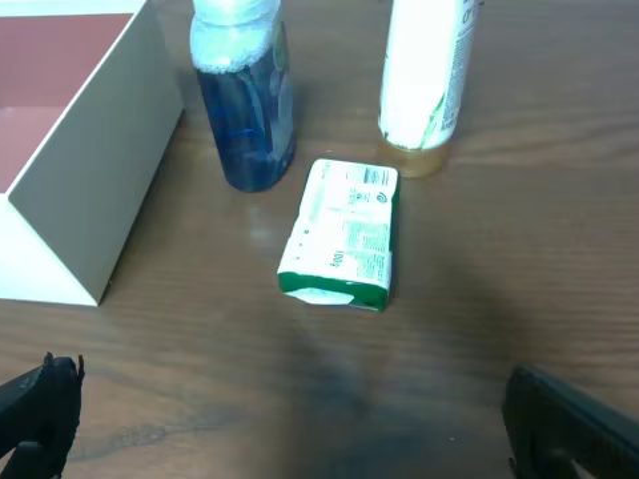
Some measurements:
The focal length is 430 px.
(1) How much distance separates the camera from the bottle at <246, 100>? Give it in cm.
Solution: 23.3
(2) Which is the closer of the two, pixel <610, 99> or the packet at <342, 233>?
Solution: packet at <342, 233>
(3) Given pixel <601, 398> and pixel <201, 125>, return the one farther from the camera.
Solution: pixel <201, 125>
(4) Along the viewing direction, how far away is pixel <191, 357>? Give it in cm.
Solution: 21.9
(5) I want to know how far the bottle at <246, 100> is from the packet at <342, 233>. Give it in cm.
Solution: 8.9
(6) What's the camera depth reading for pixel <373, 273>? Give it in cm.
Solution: 21.4
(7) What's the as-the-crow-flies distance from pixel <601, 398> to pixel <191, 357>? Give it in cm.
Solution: 19.4
